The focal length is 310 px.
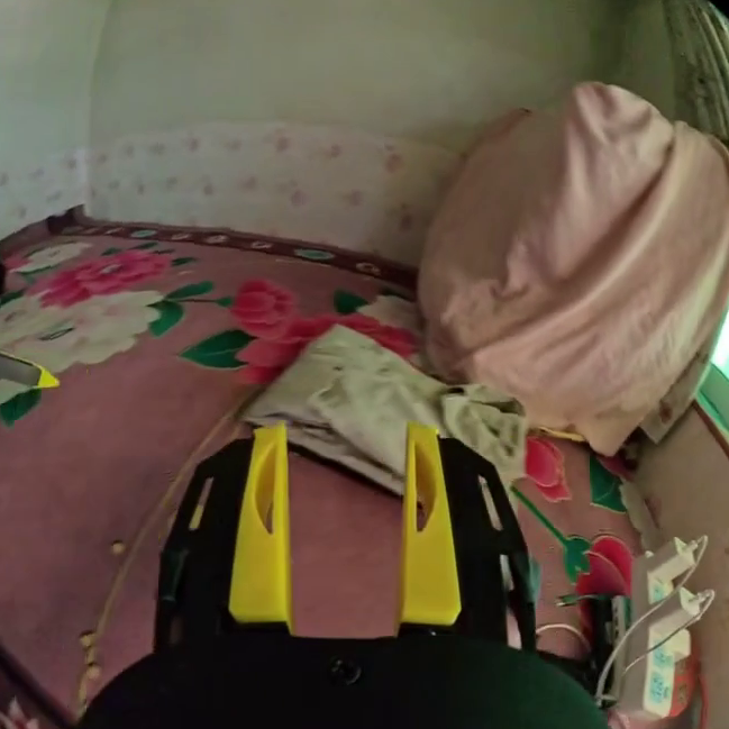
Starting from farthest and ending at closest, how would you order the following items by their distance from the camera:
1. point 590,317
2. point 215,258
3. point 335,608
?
point 215,258, point 590,317, point 335,608

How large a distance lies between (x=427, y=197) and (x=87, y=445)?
1.324 meters

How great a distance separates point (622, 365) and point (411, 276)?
868 mm

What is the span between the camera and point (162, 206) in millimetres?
1381

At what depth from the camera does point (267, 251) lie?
1.179 meters

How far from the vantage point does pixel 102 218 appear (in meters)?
1.449

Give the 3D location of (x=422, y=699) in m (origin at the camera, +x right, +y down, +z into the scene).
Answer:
(0.011, 0.051, 0.030)

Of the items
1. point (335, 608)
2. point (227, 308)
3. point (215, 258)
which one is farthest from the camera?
point (215, 258)

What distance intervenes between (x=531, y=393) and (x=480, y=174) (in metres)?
0.690

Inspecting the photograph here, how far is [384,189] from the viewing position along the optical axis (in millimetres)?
1212

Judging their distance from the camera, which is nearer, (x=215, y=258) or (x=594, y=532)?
(x=594, y=532)

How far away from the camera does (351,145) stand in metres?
1.147

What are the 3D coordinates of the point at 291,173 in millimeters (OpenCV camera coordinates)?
(-294, -836, 1242)

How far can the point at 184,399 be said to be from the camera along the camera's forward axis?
434mm

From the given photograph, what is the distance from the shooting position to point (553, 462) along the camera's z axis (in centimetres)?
50.4

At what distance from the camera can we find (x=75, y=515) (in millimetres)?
232

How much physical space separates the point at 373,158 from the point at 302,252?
0.478m

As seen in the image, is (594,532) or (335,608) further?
(594,532)

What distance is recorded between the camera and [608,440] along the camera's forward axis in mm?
539

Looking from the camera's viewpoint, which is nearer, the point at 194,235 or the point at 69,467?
the point at 69,467

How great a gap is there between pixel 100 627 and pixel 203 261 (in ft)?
3.554

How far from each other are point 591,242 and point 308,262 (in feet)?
2.956

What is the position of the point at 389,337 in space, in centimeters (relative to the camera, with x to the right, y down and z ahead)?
(5.8, -6.5, 75.4)
